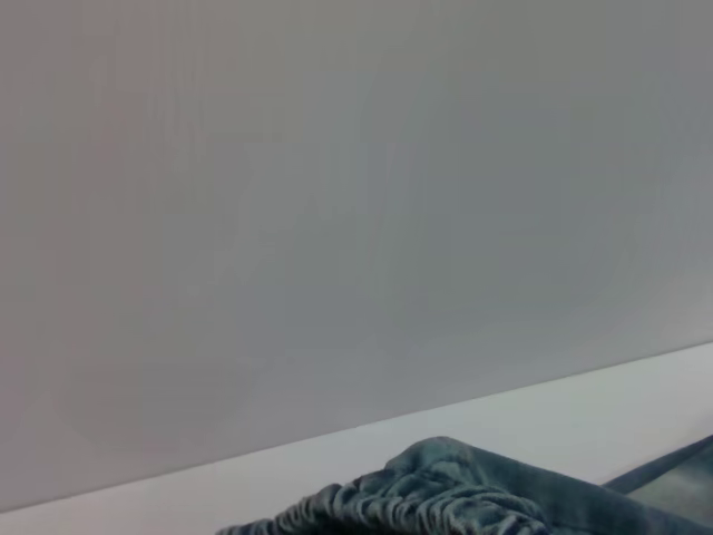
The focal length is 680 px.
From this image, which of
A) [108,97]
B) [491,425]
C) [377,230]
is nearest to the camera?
[108,97]

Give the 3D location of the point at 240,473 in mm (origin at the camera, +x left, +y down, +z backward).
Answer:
(71, 133, -446)

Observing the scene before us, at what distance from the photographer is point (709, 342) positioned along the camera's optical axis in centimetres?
60.7

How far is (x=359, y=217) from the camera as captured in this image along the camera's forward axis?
0.390m

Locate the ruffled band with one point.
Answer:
(412, 506)

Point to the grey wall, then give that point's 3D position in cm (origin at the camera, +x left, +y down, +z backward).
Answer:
(333, 201), at (0.9, -3.9, -37.7)

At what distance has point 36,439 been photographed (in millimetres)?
391

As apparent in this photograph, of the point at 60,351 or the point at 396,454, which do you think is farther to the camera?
the point at 396,454

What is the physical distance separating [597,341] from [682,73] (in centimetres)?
21.8

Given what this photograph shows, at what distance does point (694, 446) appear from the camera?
0.492 metres

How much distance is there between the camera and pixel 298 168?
0.359m

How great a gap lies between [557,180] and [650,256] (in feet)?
0.424

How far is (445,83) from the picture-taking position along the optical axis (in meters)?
0.361

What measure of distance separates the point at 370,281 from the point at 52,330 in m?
0.181

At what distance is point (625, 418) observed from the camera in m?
0.517

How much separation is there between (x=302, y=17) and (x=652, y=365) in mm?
427

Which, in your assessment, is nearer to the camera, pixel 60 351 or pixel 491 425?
pixel 60 351

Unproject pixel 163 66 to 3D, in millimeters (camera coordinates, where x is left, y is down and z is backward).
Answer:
(84, -92, -308)

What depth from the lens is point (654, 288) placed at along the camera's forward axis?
1.741 feet
